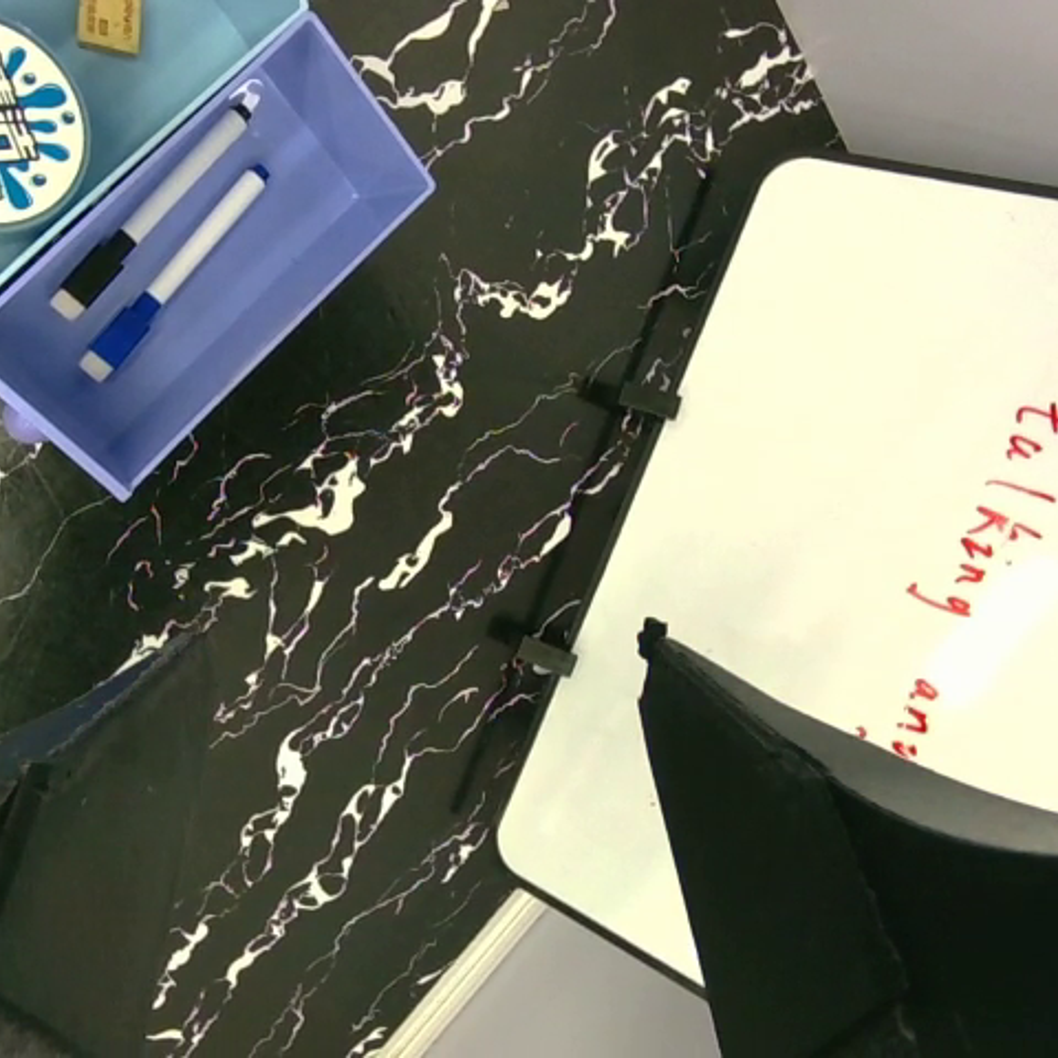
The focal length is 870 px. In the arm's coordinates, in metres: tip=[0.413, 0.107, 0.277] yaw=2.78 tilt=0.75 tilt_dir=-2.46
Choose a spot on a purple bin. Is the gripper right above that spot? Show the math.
Purple bin: pixel (296, 221)
Where the gripper would land: (172, 457)
Offset right in the picture ≈ 0.059 m
Offset up in the picture ≈ 0.101 m
Picture right, in the arm's axes = (cos(yaw), sin(yaw)) = (cos(2.78), sin(2.78)) = (-0.935, 0.354)
Picture up, in the arm's axes = (-sin(yaw), cos(yaw)) = (-0.354, -0.935)
Move = offset right * picture right + offset up * picture up = 0.059 * (-0.935, 0.354) + 0.101 * (-0.354, -0.935) = (-0.091, -0.074) m
New position = tip + move = (0.413, 0.107) + (-0.091, -0.074) = (0.322, 0.033) m
Length of the move = sqrt((-0.091)^2 + (-0.074)^2) = 0.117 m
Lined up (within 0.02 m)? 0.117 >= 0.02, so no
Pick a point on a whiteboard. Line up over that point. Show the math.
Whiteboard: pixel (909, 488)
Where the gripper would land: (172, 457)
Offset right in the picture ≈ 0.317 m
Offset up in the picture ≈ -0.019 m
Picture right, in the arm's axes = (cos(yaw), sin(yaw)) = (cos(2.78), sin(2.78)) = (-0.935, 0.354)
Picture up, in the arm's axes = (-sin(yaw), cos(yaw)) = (-0.354, -0.935)
Move = offset right * picture right + offset up * picture up = 0.317 * (-0.935, 0.354) + (-0.019) * (-0.354, -0.935) = (-0.290, 0.130) m
New position = tip + move = (0.413, 0.107) + (-0.290, 0.130) = (0.123, 0.237) m
Length of the move = sqrt((-0.290)^2 + 0.130^2) = 0.318 m
Lined up before the move (within 0.02 m)? 0.318 >= 0.02, so no
